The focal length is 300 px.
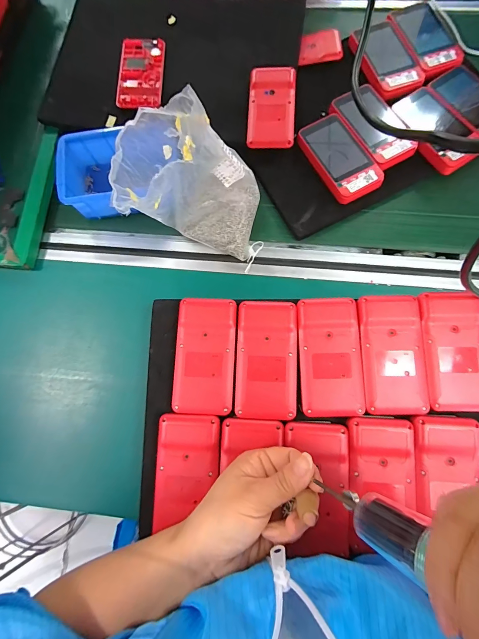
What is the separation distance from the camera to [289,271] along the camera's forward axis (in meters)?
0.39

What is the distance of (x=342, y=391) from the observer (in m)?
0.30

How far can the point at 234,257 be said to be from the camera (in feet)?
1.28

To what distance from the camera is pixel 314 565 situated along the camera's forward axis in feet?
0.66

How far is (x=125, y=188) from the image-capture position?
1.080 ft

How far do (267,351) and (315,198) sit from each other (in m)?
0.22

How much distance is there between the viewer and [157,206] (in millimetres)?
334

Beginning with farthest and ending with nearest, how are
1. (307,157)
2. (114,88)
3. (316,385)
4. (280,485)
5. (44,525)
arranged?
(44,525), (114,88), (307,157), (316,385), (280,485)

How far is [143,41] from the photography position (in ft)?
1.48

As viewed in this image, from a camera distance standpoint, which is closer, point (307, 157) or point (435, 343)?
point (435, 343)

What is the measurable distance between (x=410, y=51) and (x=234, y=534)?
2.028ft

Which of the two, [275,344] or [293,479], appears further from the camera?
[275,344]

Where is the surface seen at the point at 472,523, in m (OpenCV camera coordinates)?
(0.094, 0.082, 0.121)

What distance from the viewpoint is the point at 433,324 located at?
31.0cm

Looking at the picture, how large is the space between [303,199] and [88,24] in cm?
43.3

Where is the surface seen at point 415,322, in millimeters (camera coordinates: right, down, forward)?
(182, 3, 311)

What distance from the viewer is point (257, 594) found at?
7.30 inches

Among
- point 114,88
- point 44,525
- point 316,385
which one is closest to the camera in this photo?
point 316,385

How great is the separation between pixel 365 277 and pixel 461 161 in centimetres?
19.1

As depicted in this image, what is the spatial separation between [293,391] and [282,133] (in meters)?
0.34

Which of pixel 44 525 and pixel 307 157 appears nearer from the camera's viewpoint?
pixel 307 157

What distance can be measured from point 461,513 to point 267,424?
0.18 metres

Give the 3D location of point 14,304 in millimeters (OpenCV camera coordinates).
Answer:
(-370, -25, 493)
